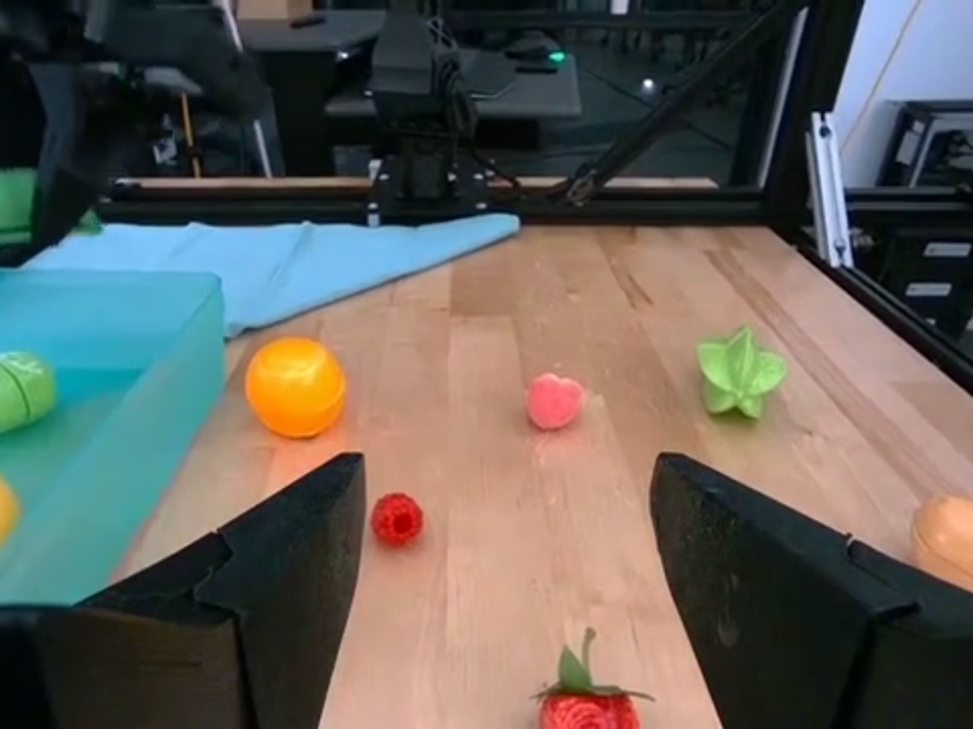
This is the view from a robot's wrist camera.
Input: In the picture, do the jaws of the gripper sit to the left or to the right of the green calyx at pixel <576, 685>?
(A) right
(B) left
Output: B
Input: How should the red toy strawberry at pixel <396, 513> be displaced, using the camera's left/right, up/down and forward/back directions, so that it sits where the green calyx at pixel <576, 685> is?
(A) right 67 mm / down 41 mm / back 78 mm
(B) right 67 mm / up 41 mm / back 78 mm
(C) left 67 mm / up 41 mm / back 78 mm
(D) left 67 mm / down 41 mm / back 78 mm
Output: A
